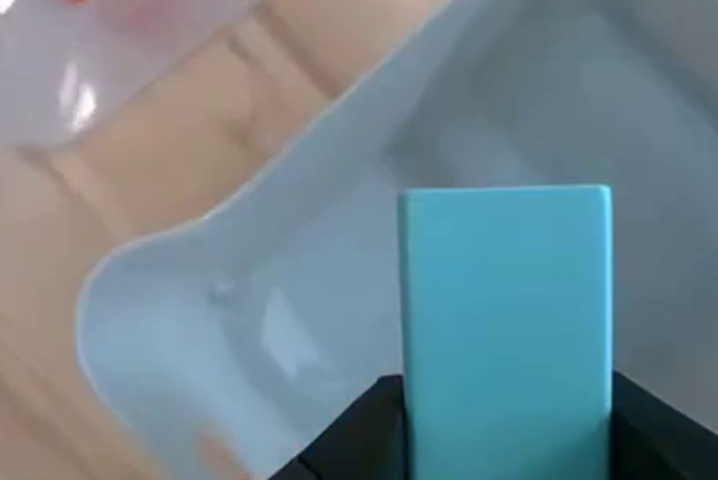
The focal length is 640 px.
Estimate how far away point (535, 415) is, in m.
0.089
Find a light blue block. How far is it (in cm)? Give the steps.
Location: (505, 247)
Edges: (407, 393), (610, 393)
Size in pixels = 610 - 407 = 203 px
True size ≈ 2.8 cm
Distance = focal length × true size / size in pixels = 640 × 2.8 / 203 = 8.8 cm
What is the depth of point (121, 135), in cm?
22.8
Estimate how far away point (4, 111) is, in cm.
22.8
